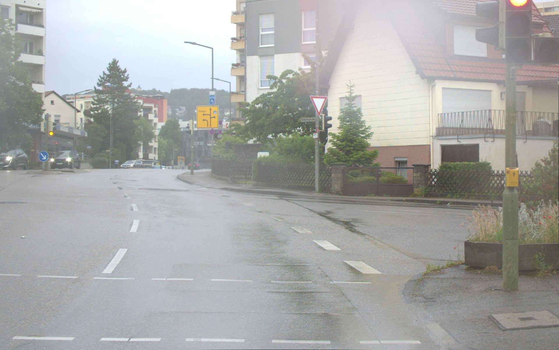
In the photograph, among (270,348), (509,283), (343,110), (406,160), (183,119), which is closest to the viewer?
(270,348)

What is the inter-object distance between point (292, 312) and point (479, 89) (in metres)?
29.9

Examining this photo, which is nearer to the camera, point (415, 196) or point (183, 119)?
point (415, 196)

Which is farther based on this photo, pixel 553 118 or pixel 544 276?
pixel 553 118

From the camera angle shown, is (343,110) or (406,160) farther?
(343,110)

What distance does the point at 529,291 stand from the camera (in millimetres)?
10408

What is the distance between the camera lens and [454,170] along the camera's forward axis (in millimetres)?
33403

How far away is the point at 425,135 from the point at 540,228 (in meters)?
26.2

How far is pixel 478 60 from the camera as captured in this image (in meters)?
38.7

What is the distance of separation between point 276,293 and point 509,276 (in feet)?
8.97

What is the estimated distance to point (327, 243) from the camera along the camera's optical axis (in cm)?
1681

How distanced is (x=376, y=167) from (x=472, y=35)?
6.81 metres

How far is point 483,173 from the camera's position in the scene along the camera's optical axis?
3238 centimetres

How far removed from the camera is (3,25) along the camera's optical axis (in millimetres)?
76669

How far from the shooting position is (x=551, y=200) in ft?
42.6

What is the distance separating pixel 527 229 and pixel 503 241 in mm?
1676

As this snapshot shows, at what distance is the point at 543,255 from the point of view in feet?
37.2

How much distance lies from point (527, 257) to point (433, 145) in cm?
2760

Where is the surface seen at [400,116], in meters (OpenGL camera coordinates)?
(4.88, 2.16, -39.56)

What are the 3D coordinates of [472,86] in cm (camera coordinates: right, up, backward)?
(741, 320, -3799)

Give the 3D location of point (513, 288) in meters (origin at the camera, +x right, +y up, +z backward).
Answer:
(2.42, -1.19, -10.24)

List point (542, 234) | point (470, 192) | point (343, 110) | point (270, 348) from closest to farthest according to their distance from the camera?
1. point (270, 348)
2. point (542, 234)
3. point (470, 192)
4. point (343, 110)

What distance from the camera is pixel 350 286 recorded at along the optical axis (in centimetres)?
1152
